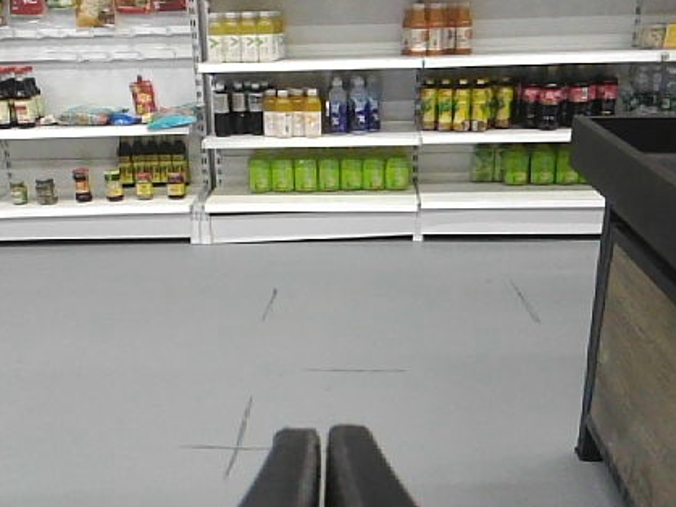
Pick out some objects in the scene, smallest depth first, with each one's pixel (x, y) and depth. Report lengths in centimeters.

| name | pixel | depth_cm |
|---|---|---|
| white store shelf | [580, 55] | 305.4 |
| white store shelf | [287, 65] | 307.4 |
| white store shelf | [494, 136] | 313.9 |
| white store shelf | [379, 138] | 316.1 |
| white store shelf | [446, 209] | 316.6 |
| white store shelf | [231, 213] | 322.2 |
| small glass jar | [45, 192] | 328.6 |
| small glass jar | [113, 188] | 330.2 |
| small glass jar | [83, 191] | 331.2 |
| small glass jar | [176, 188] | 332.4 |
| small glass jar | [144, 191] | 333.5 |
| small glass jar | [18, 191] | 333.8 |

